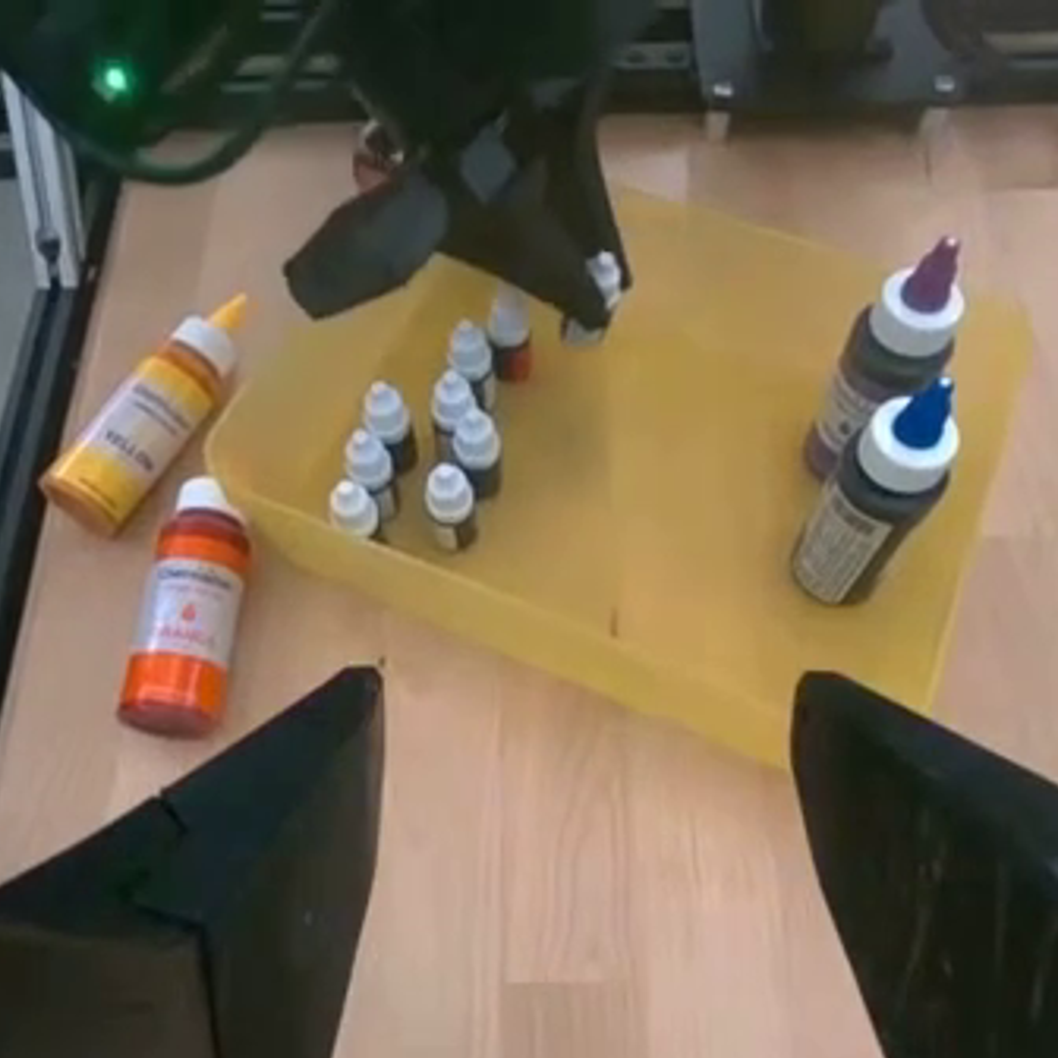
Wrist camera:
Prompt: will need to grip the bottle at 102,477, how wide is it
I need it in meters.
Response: Somewhere near 0.031 m.

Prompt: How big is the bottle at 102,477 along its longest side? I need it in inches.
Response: It measures roughly 4.6 in.

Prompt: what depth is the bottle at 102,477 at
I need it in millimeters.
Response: Roughly 396 mm.

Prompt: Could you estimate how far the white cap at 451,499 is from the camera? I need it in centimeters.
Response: About 37.6 cm from the camera.

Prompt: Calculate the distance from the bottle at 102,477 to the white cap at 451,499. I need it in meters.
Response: That's roughly 0.139 m.

